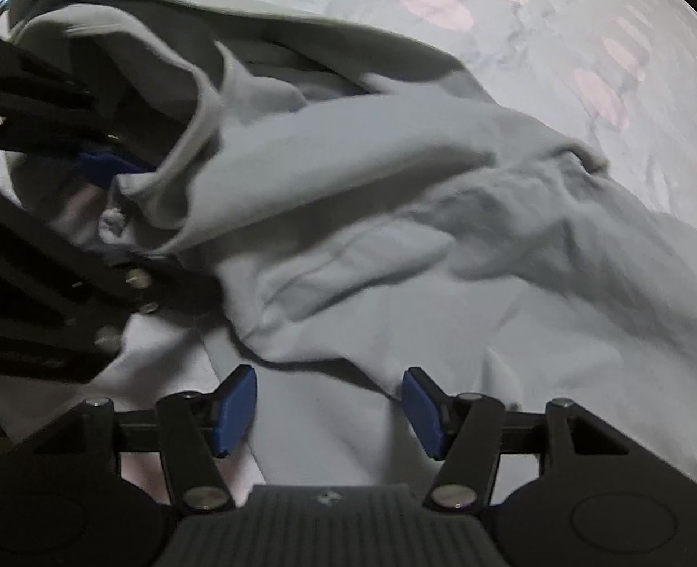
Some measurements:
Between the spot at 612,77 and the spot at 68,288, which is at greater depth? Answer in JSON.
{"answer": "spot at 612,77"}
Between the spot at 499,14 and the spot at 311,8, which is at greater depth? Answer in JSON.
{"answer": "spot at 499,14"}
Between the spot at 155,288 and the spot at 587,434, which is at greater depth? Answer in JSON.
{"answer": "spot at 155,288"}
